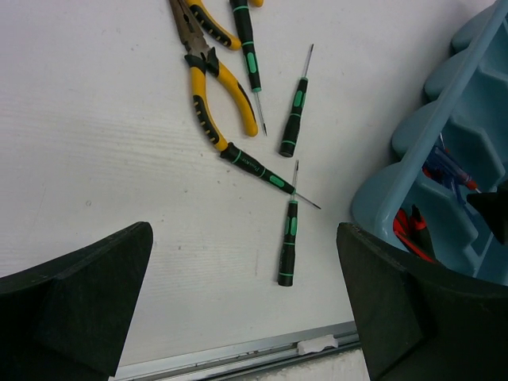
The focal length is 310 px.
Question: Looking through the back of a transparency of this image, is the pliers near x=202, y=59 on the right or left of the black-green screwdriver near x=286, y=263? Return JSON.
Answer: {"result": "right"}

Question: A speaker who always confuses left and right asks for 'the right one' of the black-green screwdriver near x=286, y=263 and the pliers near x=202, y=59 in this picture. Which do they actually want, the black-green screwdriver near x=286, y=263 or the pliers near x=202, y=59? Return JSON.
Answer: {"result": "the pliers"}

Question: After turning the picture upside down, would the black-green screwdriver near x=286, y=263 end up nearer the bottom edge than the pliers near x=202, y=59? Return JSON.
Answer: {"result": "no"}

